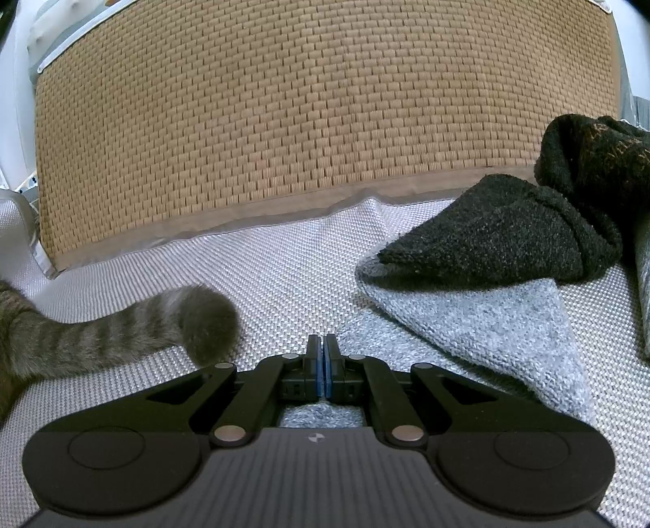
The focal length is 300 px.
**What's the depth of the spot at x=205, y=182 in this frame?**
390 millimetres

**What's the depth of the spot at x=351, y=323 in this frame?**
172 millimetres

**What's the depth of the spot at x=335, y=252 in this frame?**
244 millimetres

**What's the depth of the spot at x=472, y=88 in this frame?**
321 millimetres

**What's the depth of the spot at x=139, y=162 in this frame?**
380 millimetres

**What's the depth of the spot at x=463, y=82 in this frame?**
319 millimetres

